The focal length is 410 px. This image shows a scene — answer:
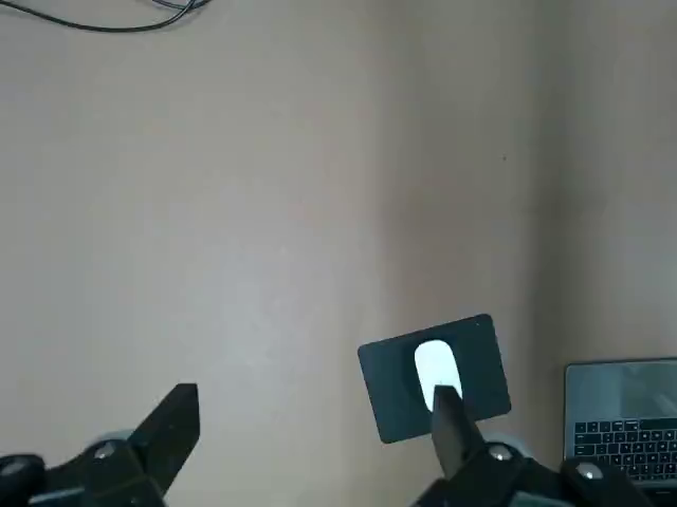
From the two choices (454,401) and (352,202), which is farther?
(352,202)

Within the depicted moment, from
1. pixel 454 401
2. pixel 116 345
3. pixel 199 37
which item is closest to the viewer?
pixel 454 401

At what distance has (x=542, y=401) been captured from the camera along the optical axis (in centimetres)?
62.6

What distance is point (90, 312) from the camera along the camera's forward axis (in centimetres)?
60.8

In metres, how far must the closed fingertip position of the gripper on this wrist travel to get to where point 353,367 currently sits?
0.48

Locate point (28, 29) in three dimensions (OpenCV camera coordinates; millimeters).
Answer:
(-431, -319, 564)

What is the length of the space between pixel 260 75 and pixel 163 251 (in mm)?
289

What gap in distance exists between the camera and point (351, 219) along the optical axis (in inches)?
23.45

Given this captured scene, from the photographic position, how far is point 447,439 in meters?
0.12

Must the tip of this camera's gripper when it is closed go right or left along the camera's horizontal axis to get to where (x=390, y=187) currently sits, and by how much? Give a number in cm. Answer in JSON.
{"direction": "right", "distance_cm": 8.1}

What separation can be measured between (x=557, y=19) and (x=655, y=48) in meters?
0.14

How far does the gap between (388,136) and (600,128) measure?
30.3 centimetres

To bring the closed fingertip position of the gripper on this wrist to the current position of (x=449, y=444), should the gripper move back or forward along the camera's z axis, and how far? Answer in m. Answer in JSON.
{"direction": "back", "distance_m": 0.040}

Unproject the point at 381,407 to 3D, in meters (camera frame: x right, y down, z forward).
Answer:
(0.062, 0.226, 0.625)

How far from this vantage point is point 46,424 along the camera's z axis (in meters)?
0.63

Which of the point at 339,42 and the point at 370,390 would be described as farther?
the point at 370,390

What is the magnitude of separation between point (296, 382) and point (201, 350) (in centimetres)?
15.1

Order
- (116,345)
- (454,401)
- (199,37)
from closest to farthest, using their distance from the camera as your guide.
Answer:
(454,401) < (199,37) < (116,345)

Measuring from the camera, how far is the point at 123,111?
57.7cm

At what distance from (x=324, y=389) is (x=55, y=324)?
1.361 feet

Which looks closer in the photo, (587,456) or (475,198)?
(475,198)

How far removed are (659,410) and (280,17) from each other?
0.81 meters

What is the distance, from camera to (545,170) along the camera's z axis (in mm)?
588

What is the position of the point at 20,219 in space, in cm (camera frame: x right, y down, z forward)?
(-46.6, -5.9, 59.2)

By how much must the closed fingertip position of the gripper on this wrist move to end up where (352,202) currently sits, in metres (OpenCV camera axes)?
(0.026, -0.133, 0.437)

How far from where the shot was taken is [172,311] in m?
0.61

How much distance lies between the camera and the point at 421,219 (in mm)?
596
